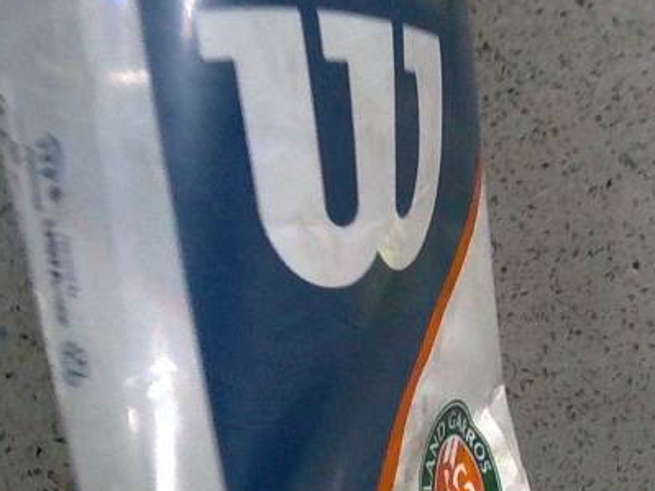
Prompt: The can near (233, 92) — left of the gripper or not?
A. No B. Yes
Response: B. Yes

